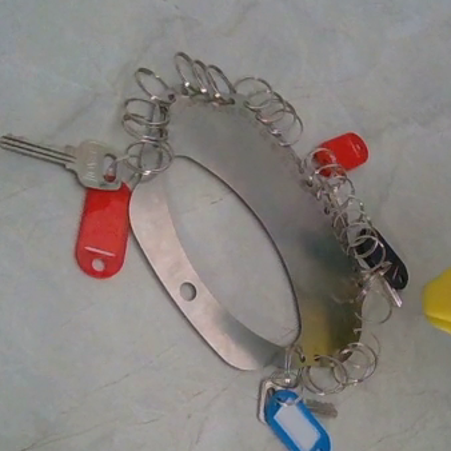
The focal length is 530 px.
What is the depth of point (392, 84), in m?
0.377
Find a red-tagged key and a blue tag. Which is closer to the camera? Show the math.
Red-tagged key: at (104, 228), depth ≈ 23.5 cm
Blue tag: at (291, 420), depth ≈ 27.3 cm
Compare the depths: 23.5 < 27.3
Closer to the camera: red-tagged key
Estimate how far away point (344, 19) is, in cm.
36.0
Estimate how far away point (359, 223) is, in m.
0.328
